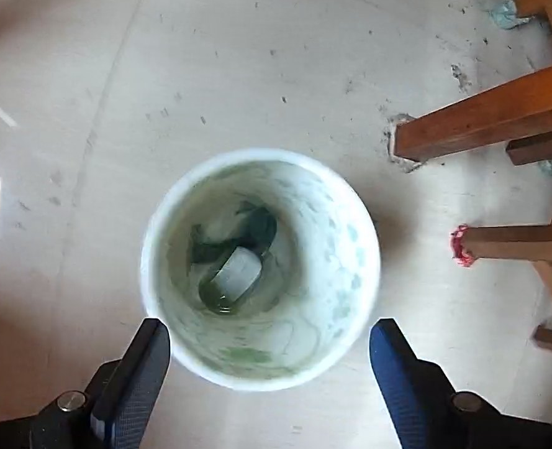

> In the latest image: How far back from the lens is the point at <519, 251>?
roughly 42.0 centimetres
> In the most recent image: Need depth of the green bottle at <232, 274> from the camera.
roughly 40.2 centimetres
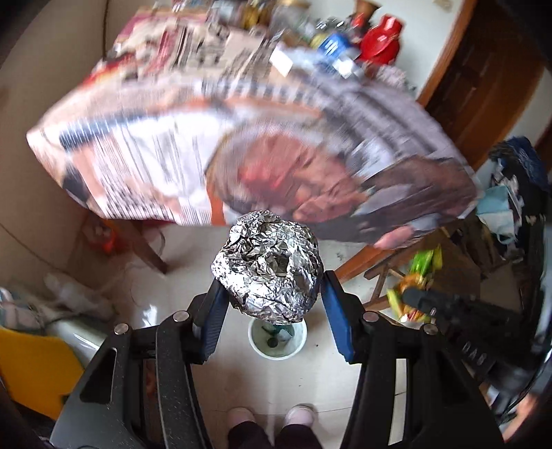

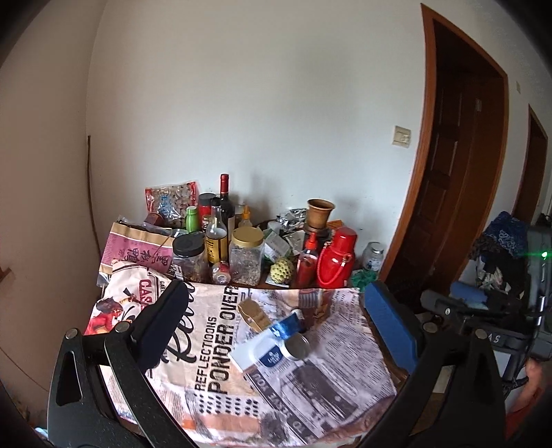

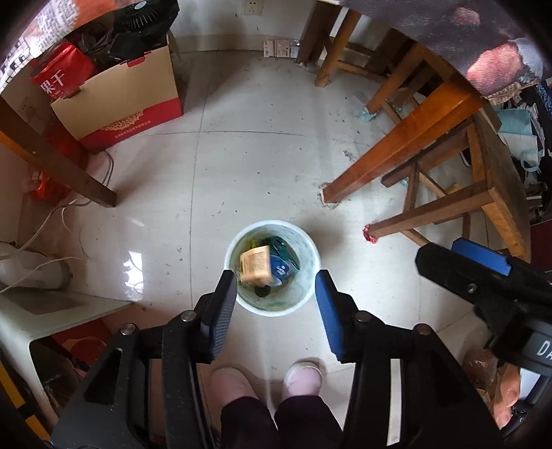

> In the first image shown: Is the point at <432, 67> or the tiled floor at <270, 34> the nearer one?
the tiled floor at <270, 34>
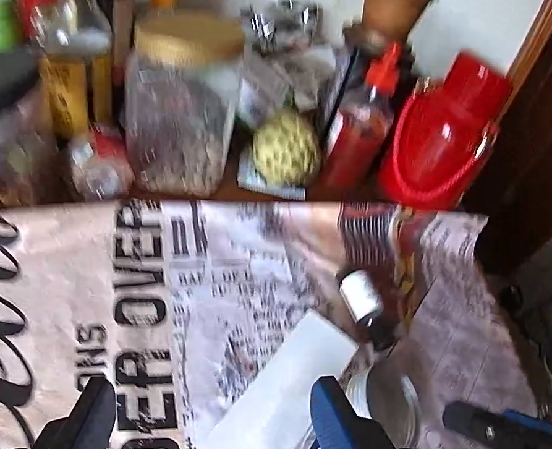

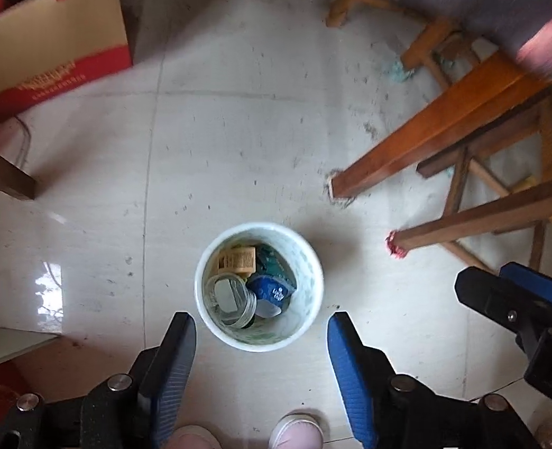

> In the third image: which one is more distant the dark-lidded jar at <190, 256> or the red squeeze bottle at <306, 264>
the red squeeze bottle
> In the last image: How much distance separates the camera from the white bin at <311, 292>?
roughly 47.9 centimetres
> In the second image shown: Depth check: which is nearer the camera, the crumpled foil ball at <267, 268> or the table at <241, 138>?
the crumpled foil ball
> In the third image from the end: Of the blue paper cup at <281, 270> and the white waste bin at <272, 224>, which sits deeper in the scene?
the blue paper cup
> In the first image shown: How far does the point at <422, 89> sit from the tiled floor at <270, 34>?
roughly 24.4 centimetres
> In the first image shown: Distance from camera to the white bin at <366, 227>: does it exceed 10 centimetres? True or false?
true
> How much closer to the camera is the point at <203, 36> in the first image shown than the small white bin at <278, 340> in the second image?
24.9 centimetres
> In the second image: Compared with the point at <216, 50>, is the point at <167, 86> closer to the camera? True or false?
true
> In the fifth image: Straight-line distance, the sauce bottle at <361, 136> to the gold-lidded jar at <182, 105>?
roughly 18.6 centimetres
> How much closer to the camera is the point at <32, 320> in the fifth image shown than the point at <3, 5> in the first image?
13.0 centimetres
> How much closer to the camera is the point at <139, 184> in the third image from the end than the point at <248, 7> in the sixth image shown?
21.1 centimetres
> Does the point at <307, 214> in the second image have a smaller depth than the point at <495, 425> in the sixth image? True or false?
false
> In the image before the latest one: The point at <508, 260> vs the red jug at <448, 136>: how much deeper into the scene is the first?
roughly 121.7 centimetres
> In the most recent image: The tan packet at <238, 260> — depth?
roughly 51.0 centimetres
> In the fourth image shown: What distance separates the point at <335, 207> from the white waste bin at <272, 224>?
roughly 29.6 centimetres
